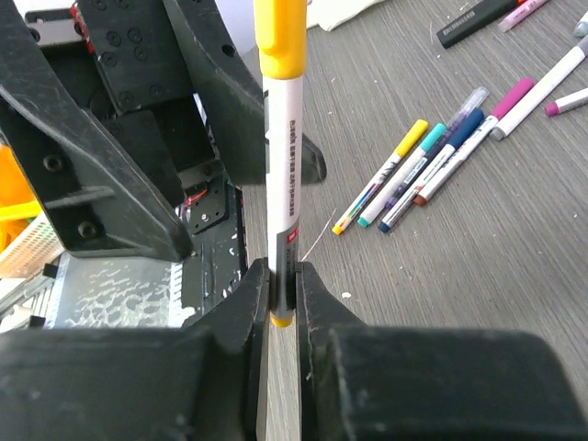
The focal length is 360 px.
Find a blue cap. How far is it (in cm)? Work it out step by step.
Position in the image: (472, 121)
Edges: (452, 145), (481, 110)
Size in pixels = √((481 - 452)² + (145 - 110)²) = 45 px
True size ≈ 3.9 cm
Depth = focal length × true size / size in pixels = 360 × 3.9 / 45 = 31.2 cm
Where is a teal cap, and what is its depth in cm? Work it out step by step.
Position in the image: (437, 132)
Edges: (422, 149), (444, 125)
Size in pixels = √((444 - 422)² + (149 - 125)²) = 33 px
True size ≈ 3.0 cm
Depth = focal length × true size / size in pixels = 360 × 3.0 / 33 = 32.7 cm
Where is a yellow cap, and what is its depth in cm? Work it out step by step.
Position in the image: (419, 128)
Edges: (398, 154), (425, 121)
Size in pixels = √((425 - 398)² + (154 - 121)²) = 43 px
True size ≈ 4.1 cm
Depth = focal length × true size / size in pixels = 360 × 4.1 / 43 = 34.3 cm
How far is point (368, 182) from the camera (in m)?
0.378
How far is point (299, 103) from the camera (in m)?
0.090
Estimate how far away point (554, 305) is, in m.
0.243
